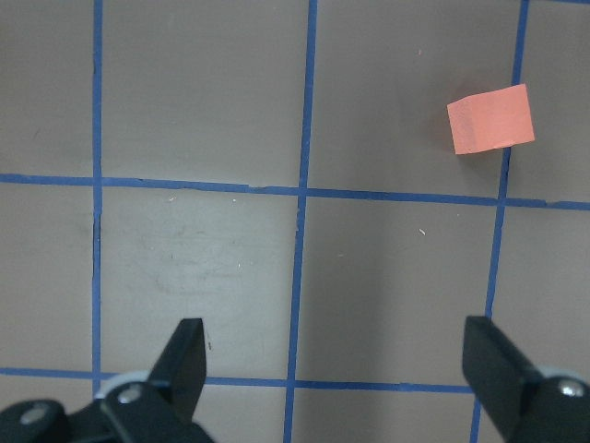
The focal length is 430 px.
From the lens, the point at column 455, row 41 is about 49.5 cm away.
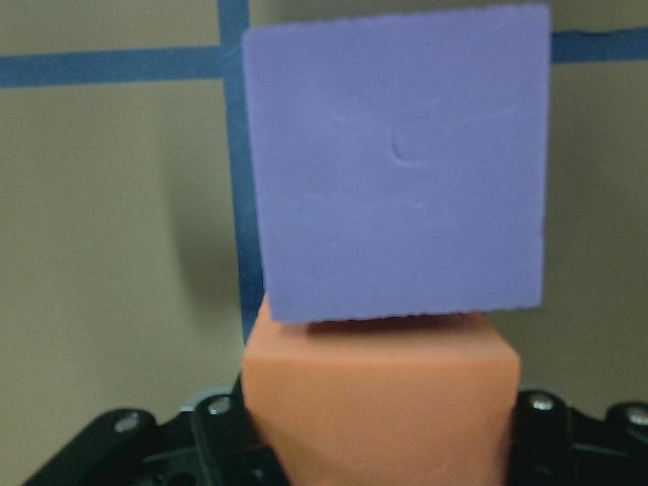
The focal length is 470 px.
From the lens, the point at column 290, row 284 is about 9.5 cm away.
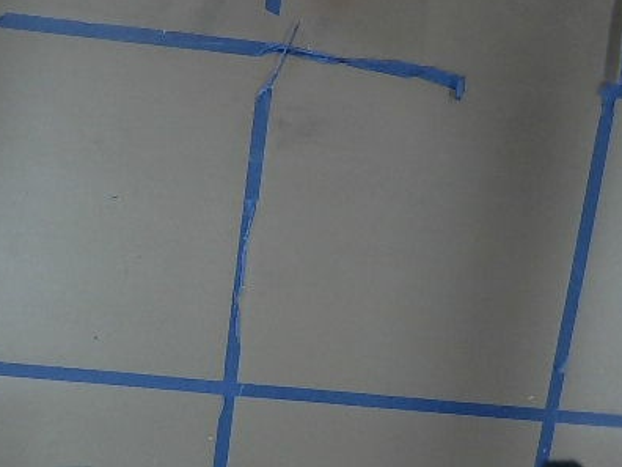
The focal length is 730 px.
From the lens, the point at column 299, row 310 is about 51.9 cm away.
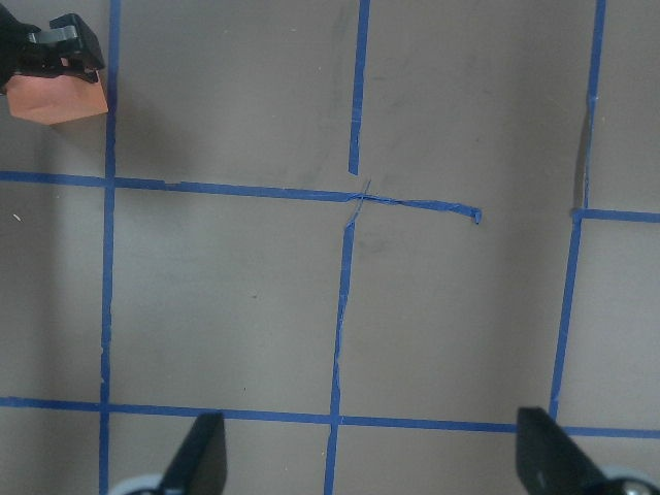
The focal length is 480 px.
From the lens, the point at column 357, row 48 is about 47.3 cm away.
